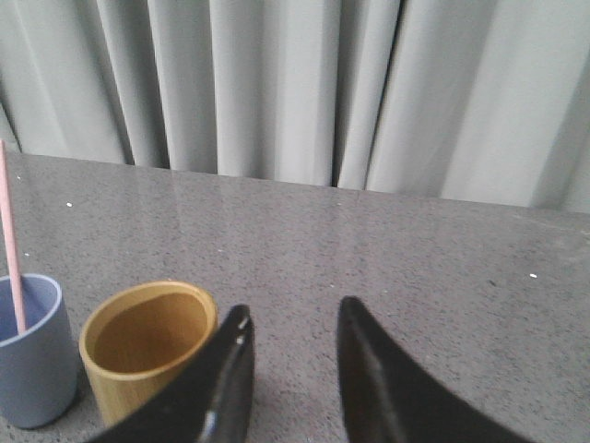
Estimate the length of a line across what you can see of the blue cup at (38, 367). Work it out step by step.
Physical size ≈ 11.5 cm
Endpoints: (38, 274), (38, 425)
Apparent size = 425 − 274 = 151 px
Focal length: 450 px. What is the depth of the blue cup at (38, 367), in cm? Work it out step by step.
Depth = focal length × physical size / apparent size = 450 × 11.5 / 151 = 34.3 cm
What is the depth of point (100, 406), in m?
0.28
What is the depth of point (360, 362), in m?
0.09
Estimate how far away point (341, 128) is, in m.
0.68
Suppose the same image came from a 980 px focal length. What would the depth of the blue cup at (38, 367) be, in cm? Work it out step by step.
Depth = focal length × physical size / apparent size = 980 × 11.5 / 151 = 74.6 cm
